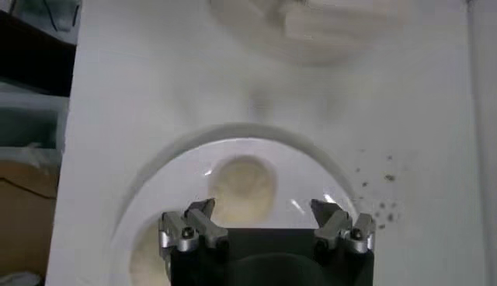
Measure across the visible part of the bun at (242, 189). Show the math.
Actual span ≈ 8.6 cm
Edge pixels: (208, 192), (275, 188)
Span in pixels = √((275 − 208)² + (192 − 188)²) = 67 px
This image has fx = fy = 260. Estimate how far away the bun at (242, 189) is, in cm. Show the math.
Distance from the camera = focal length × actual span ÷ span in pixels = 260 × 8.6 ÷ 67 = 33.4 cm
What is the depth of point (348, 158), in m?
0.349
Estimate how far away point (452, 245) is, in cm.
35.4
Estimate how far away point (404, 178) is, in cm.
35.5
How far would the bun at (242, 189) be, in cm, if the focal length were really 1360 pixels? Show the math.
Distance from the camera = focal length × actual span ÷ span in pixels = 1360 × 8.6 ÷ 67 = 174.6 cm
